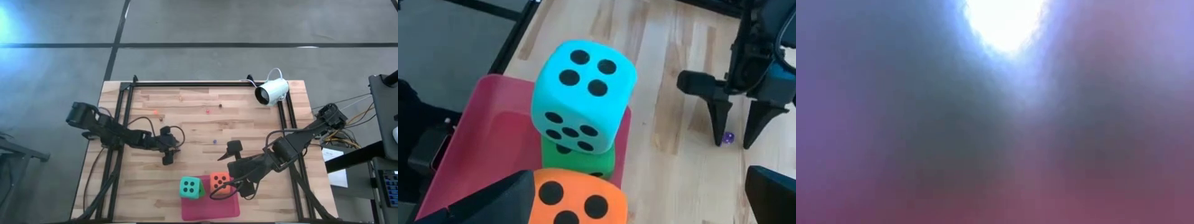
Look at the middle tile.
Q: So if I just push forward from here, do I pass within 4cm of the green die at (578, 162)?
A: no
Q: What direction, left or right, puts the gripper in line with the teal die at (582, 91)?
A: left
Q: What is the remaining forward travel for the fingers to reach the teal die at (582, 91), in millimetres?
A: 147mm
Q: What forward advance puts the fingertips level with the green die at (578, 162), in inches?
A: 7.0in
